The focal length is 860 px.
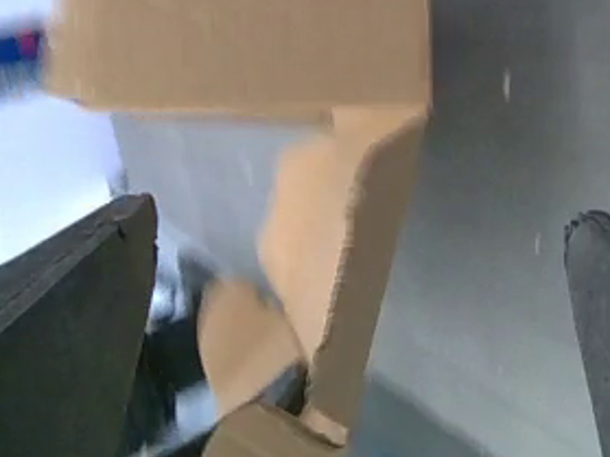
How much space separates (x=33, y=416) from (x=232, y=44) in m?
0.147

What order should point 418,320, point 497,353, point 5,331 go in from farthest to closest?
point 418,320
point 497,353
point 5,331

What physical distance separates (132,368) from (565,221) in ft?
0.670

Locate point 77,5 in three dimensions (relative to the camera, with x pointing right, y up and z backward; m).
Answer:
(-0.061, 0.060, -0.230)

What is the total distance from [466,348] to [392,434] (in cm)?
12.7

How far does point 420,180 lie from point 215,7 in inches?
6.73

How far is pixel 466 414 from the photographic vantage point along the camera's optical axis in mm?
420

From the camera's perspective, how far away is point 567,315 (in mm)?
324

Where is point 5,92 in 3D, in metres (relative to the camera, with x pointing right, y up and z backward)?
(-0.217, 0.099, -0.632)

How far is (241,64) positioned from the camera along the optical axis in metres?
0.230

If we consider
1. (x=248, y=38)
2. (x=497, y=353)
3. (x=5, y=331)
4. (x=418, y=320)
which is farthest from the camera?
(x=418, y=320)

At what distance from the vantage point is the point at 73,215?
0.922 m

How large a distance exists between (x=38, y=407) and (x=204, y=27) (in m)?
0.147

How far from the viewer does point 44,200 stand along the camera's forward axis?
0.903 m

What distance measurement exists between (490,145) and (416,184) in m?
0.064

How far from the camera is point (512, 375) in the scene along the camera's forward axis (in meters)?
0.372

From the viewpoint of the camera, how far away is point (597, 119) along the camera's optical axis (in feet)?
0.886

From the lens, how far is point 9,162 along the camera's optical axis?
87.4 cm

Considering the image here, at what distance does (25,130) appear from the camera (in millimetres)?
871

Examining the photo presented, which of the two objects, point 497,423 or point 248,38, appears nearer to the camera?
point 248,38

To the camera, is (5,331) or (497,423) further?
(497,423)

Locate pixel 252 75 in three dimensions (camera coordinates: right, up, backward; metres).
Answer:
(-0.014, 0.041, -0.230)
